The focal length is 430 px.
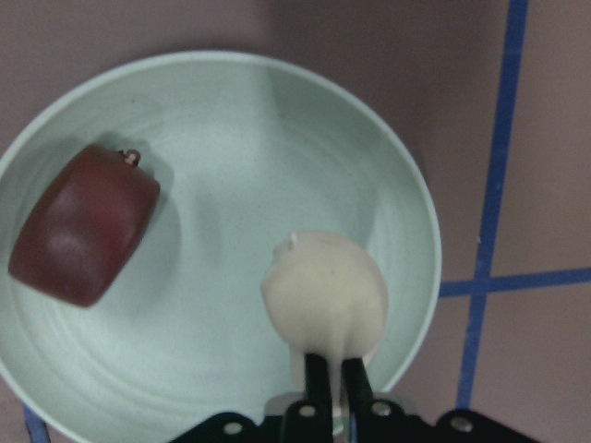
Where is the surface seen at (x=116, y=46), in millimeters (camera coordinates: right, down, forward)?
(-73, -70, 171)

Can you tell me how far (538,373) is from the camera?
267 millimetres

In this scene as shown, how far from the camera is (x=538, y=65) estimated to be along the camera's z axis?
0.20 metres

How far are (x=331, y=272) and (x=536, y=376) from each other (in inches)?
7.61

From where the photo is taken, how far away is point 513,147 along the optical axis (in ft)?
0.70

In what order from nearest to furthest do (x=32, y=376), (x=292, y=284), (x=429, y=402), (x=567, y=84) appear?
(x=292, y=284) → (x=32, y=376) → (x=567, y=84) → (x=429, y=402)

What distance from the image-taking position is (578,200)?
0.759ft

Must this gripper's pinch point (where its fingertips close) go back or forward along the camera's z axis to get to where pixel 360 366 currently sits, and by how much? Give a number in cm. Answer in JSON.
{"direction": "back", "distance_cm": 1.9}

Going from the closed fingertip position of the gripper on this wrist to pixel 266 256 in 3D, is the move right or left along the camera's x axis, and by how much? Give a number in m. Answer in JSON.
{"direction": "left", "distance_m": 0.028}

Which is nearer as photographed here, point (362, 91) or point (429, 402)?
point (362, 91)

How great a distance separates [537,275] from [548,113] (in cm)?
9.1

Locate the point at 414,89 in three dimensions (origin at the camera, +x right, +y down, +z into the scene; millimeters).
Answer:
(53, -61, 197)

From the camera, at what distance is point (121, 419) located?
210 millimetres

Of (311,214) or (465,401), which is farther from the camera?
(465,401)

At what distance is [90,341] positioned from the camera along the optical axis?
204 millimetres

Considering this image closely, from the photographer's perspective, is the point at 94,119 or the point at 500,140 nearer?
the point at 94,119

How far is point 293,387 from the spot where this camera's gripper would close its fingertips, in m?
0.08

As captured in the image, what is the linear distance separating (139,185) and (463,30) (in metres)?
0.15

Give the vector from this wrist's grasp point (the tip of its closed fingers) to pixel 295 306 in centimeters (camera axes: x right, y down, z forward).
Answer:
(-1.3, -2.7, -0.3)

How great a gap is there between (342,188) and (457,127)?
64 millimetres

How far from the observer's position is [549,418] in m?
0.28

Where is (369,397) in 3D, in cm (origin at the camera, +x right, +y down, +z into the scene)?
(2.0, 5.0, 12.2)

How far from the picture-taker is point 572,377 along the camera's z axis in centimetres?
27.4

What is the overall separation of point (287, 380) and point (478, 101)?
0.17m

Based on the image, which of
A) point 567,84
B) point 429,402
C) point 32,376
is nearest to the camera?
point 32,376

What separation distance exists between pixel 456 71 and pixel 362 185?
0.222ft

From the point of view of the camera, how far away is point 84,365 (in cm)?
20.3
